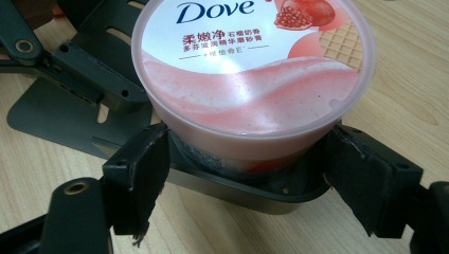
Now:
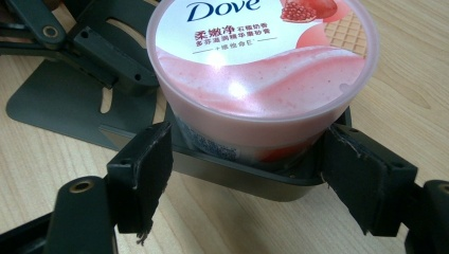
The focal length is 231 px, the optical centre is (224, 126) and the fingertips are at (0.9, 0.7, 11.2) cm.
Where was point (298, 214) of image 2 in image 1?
[292, 227]
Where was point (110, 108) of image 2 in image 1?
[107, 117]
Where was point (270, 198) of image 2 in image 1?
[263, 211]
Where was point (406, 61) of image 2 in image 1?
[412, 75]
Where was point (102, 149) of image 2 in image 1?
[99, 160]
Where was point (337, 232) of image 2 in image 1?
[329, 245]
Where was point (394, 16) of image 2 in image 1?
[400, 27]
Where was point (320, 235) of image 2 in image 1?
[313, 250]
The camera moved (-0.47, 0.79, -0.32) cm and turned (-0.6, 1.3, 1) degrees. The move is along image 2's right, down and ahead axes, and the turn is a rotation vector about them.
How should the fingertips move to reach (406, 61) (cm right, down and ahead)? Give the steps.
Same point in image 1: (412, 75)
Lens distortion: small
With the camera's turn undone = (412, 75) rotated by (0.6, -1.3, -1) degrees = (403, 70)
Disparity in y = 70 - 61 = 9 px, too small to triangulate
Depth by eye ≈ 18.6 cm
Right of the camera ≈ 14.8 cm
Down from the camera ≈ -5.3 cm
Offset = (right, down, depth) - fingertips = (14.8, -5.3, 18.6) - (0.9, 0.7, 11.2) = (13.9, -6.0, 7.4) cm
Between the fingers? no
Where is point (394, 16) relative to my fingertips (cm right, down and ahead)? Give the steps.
Same point in image 1: (400, 27)
Lens distortion: small
With the camera's turn undone = (400, 27) rotated by (0.6, -1.3, -1) degrees = (391, 23)
Disparity in y = 23 - 16 = 7 px, too small to triangulate
Depth by eye ≈ 21.1 cm
Right of the camera ≈ 15.7 cm
Down from the camera ≈ -10.2 cm
Offset = (right, down, depth) - fingertips = (15.7, -10.2, 21.1) - (0.9, 0.7, 11.2) = (14.8, -10.9, 9.9) cm
Between the fingers? no
